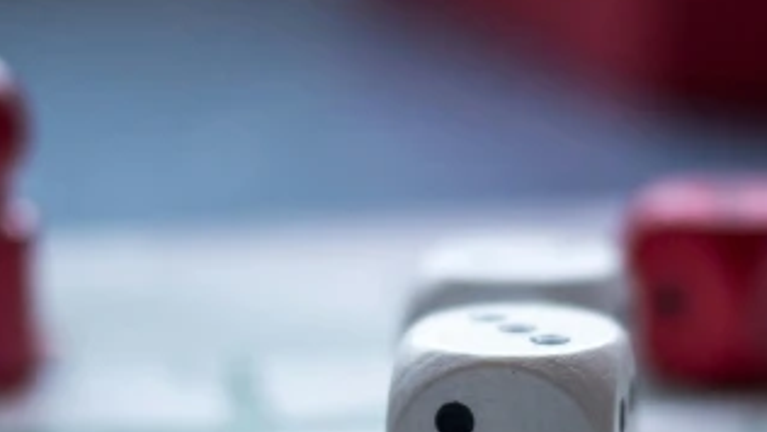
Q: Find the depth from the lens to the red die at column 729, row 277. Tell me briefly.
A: I'd estimate 21.6 cm.
